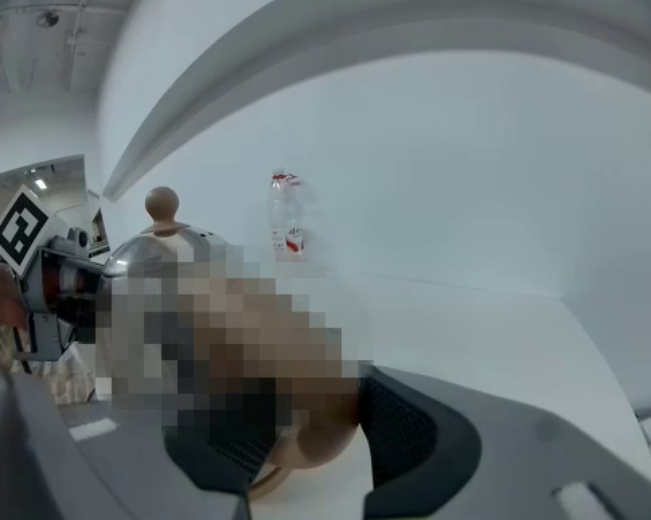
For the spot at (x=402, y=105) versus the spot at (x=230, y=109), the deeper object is the spot at (x=230, y=109).
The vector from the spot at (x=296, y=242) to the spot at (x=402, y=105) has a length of 16.7 inches.
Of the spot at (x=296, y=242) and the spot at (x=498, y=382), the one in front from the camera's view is the spot at (x=498, y=382).
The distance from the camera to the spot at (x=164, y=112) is 23.1 inches.
